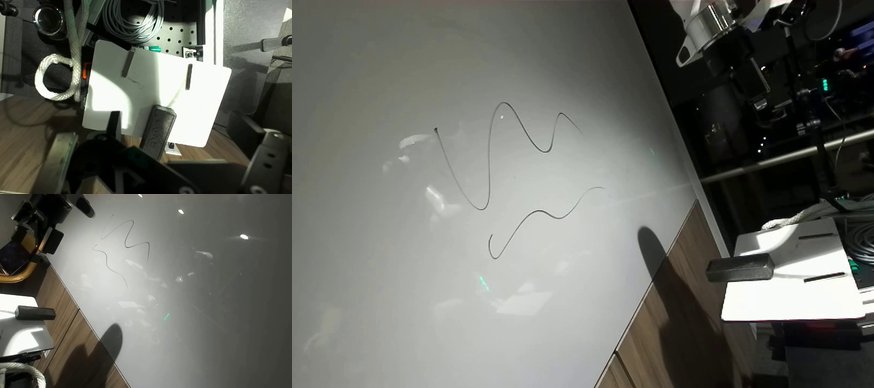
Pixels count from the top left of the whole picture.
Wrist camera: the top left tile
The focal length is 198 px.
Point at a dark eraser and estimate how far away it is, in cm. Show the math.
Location: (157, 132)
Edge pixels: (145, 128), (168, 136)
Apparent span = sqrt((168 - 145)**2 + (136 - 128)**2) = 24 px
Real span ~ 5.5 cm
Distance = focal length * real span / apparent span = 198 * 5.5 / 24 = 45.4 cm
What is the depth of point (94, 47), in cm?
41.5
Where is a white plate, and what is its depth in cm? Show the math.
Location: (199, 113)
Edge pixels: (89, 83), (218, 108)
Apparent span = sqrt((218 - 89)**2 + (108 - 83)**2) = 131 px
Real span ~ 30.2 cm
Distance = focal length * real span / apparent span = 198 * 30.2 / 131 = 45.6 cm
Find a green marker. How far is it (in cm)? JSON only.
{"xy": [154, 49], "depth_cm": 44.9}
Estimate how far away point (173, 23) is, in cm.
45.5
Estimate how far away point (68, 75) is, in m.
0.472
